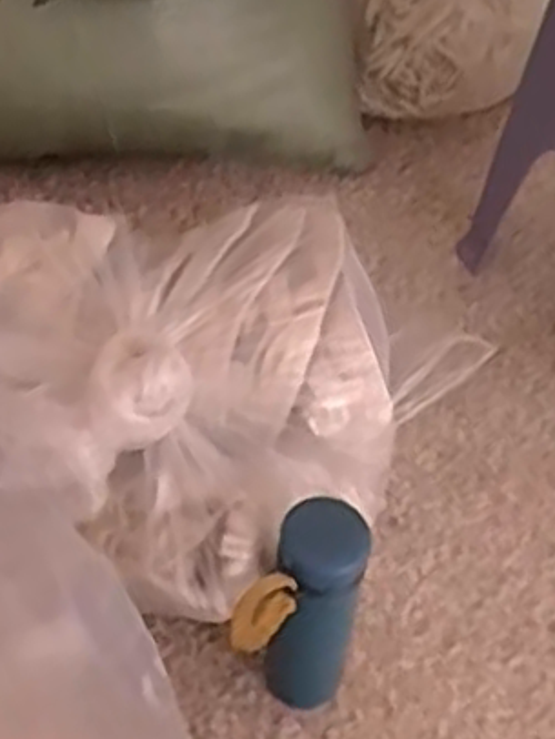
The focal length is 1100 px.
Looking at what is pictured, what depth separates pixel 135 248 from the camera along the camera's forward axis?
3.058ft

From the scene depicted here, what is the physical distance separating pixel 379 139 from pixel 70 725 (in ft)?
2.825

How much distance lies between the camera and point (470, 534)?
3.448 feet

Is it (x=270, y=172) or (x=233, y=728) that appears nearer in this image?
(x=233, y=728)

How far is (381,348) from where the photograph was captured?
97.3cm

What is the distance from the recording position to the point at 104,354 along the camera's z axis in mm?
824

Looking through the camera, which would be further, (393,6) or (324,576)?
(393,6)

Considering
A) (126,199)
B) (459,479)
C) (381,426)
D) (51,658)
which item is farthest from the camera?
(126,199)

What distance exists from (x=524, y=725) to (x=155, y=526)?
0.350 metres

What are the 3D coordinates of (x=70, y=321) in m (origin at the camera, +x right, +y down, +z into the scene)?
(-0.165, -0.038, 0.866)

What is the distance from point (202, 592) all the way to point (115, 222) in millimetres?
310

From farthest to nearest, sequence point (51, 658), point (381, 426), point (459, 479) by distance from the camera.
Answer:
point (459, 479) > point (381, 426) > point (51, 658)

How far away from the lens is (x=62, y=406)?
81.3 cm

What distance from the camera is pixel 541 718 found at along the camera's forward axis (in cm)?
94.9

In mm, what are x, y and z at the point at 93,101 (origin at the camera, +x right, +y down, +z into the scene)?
(-209, -304, 1213)

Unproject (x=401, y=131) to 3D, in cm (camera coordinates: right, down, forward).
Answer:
(15.8, -30.1, 137.6)

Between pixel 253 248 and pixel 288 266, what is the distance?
0.036 metres

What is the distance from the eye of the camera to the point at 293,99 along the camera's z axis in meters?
1.305

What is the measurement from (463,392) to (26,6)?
0.618 metres

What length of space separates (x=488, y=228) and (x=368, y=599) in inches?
17.53

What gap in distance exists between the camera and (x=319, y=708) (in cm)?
93.7

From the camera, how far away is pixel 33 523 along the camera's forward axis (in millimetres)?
816

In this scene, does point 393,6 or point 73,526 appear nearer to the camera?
point 73,526
